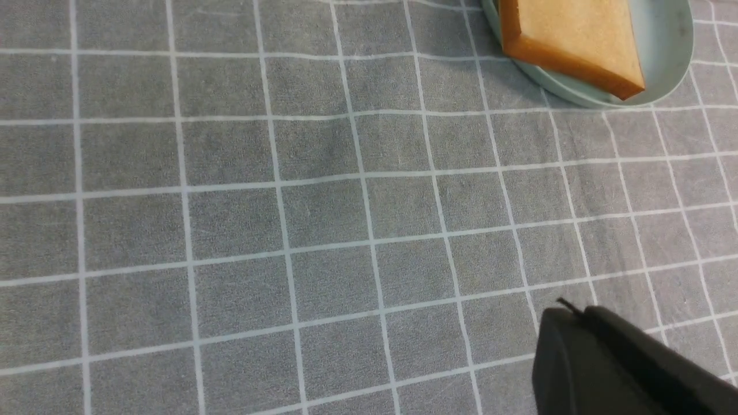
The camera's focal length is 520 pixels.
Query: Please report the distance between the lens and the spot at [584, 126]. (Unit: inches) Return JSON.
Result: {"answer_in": 15.1}
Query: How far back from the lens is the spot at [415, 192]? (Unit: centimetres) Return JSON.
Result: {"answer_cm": 31.7}
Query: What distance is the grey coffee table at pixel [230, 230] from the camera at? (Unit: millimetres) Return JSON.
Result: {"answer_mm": 269}
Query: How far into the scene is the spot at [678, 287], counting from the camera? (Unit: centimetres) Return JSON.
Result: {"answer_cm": 37.9}
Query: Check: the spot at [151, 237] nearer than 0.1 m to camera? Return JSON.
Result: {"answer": false}
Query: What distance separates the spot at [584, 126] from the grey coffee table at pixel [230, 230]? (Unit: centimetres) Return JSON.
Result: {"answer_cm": 26.7}
